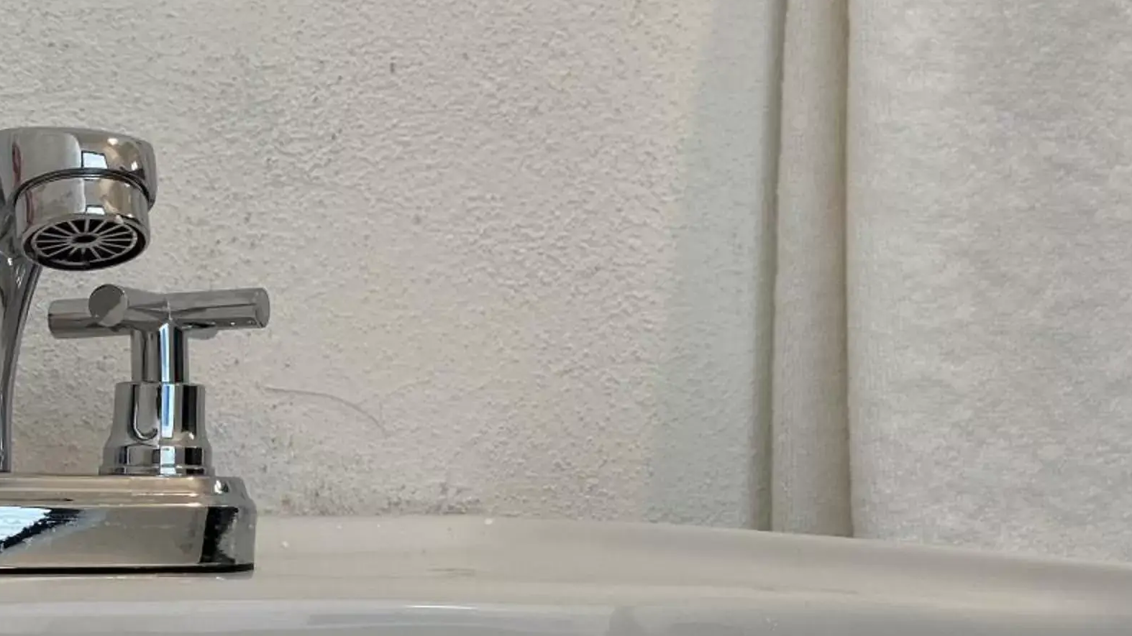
1. Would the chrome cross handle at 157,368 go between two walls 5 cm apart?
No.
2. Can you tell how far the chrome cross handle at 157,368 is from the camera? Report lengths in cm.
83.5 cm from the camera.
